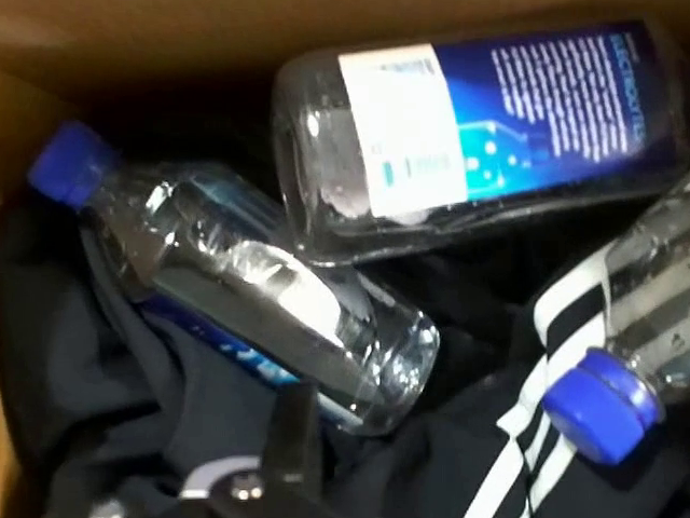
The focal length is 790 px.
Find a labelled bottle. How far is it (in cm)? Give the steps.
Location: (494, 131)
Opposite edges: (276, 165), (688, 107)
Size in pixels = sqrt((688 - 276)^2 + (165 - 107)^2) = 416 px
Real size ≈ 13.6 cm
Distance = focal length * real size / size in pixels = 790 * 13.6 / 416 = 25.8 cm
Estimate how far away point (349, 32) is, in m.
0.290
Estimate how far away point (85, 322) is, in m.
0.314
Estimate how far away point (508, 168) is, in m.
0.244
